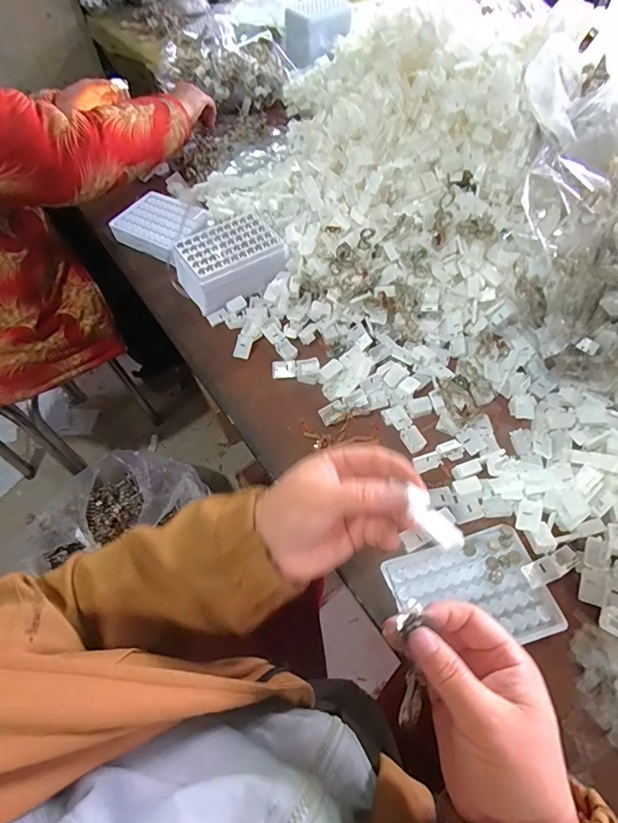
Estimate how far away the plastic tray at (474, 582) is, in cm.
37.9
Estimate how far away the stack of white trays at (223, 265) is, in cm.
59.7
